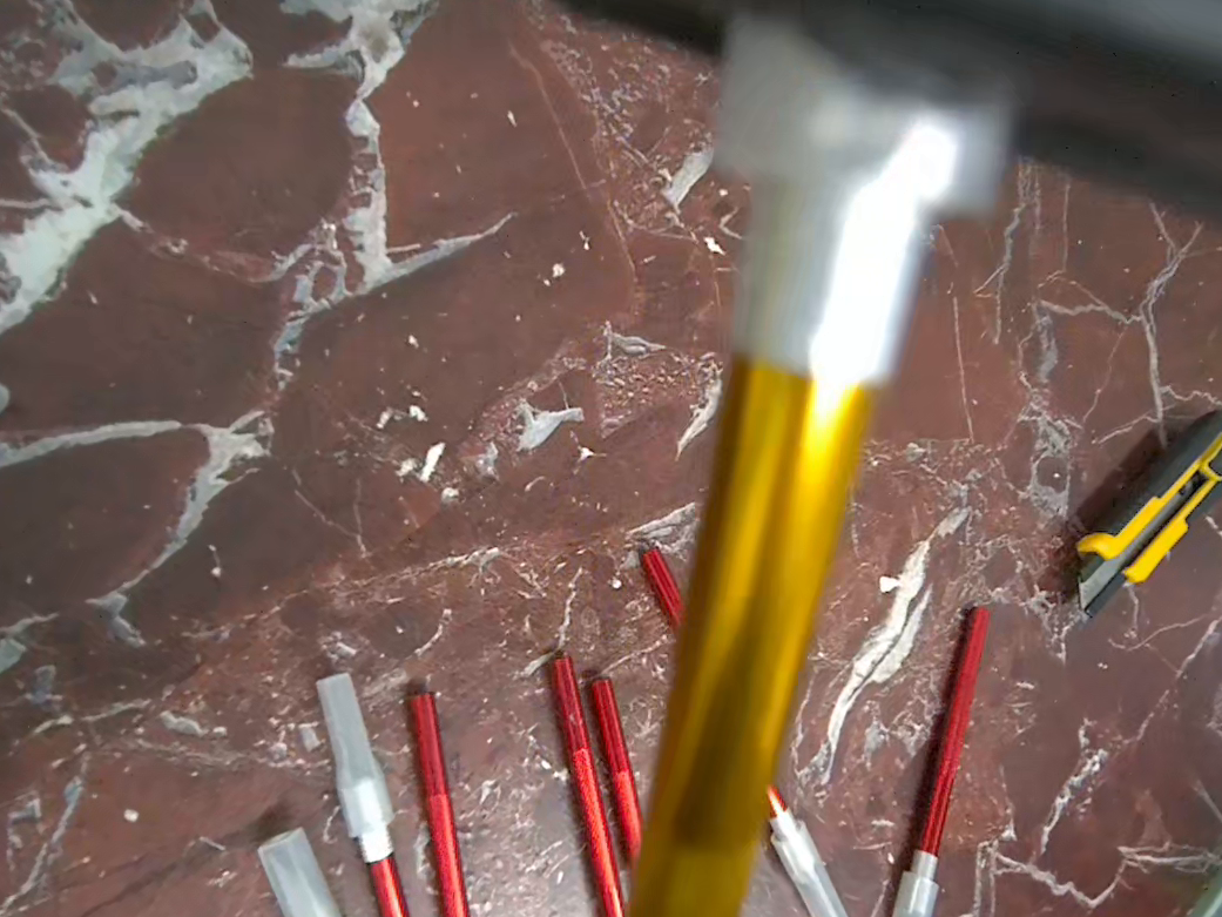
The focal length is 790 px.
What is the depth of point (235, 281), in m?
0.225
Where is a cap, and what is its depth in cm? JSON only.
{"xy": [365, 801], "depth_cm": 21.0}
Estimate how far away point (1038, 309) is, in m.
0.369
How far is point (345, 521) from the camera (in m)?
0.229
